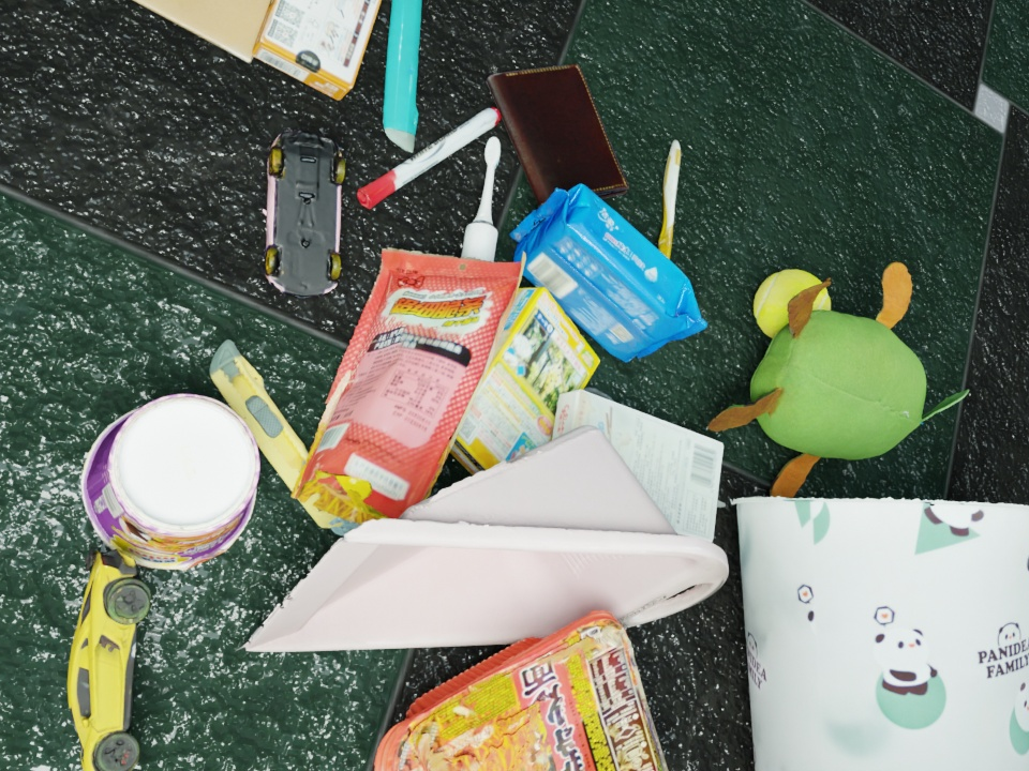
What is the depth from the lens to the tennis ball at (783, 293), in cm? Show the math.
Edges: (754, 319), (826, 284)
True size across the line of sight: about 7.0 cm
Apparent size = sqrt((826 - 754)^2 + (319 - 284)^2) = 80 px
Focal length: about 980 px
Depth = focal length * true size / apparent size = 980 * 7.0 / 80 = 85.8 cm
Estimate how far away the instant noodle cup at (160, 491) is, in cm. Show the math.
Edges: (81, 479), (259, 479)
True size across the line of sight: about 11.1 cm
Apparent size = 259 - 81 = 178 px
Depth = focal length * true size / apparent size = 980 * 11.1 / 178 = 61.1 cm
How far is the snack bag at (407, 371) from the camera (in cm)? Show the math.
Edges: (454, 258), (351, 526)
True size across the line of sight: about 19.9 cm
Apparent size = sqrt((454 - 351)^2 + (526 - 258)^2) = 287 px
Depth = focal length * true size / apparent size = 980 * 19.9 / 287 = 68.0 cm
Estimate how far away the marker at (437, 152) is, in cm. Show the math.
Edges: (359, 202), (499, 110)
True size across the line of sight: about 13.2 cm
Apparent size = sqrt((499 - 359)^2 + (202 - 110)^2) = 168 px
Depth = focal length * true size / apparent size = 980 * 13.2 / 168 = 77.0 cm
